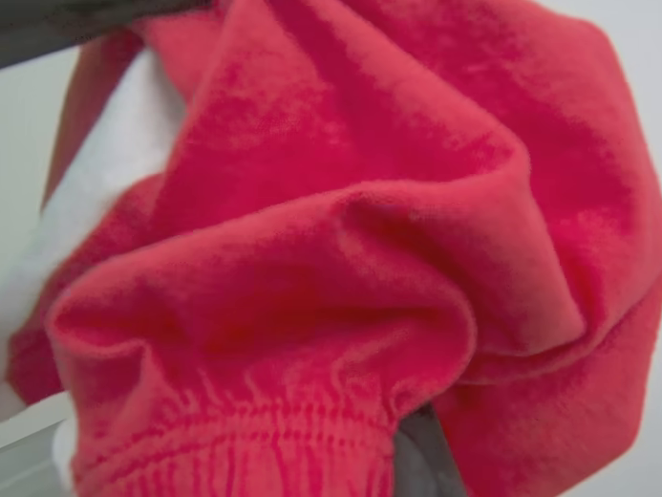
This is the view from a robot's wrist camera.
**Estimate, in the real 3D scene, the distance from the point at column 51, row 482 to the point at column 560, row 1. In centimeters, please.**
Estimated: 98.8 cm.

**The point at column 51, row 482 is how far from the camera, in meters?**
That's 0.752 m.

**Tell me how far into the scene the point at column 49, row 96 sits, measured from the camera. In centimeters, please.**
69.1 cm.

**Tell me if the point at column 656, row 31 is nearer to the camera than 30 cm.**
no

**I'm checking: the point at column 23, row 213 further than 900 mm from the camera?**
no

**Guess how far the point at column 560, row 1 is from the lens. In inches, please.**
I'd say 19.5 in.

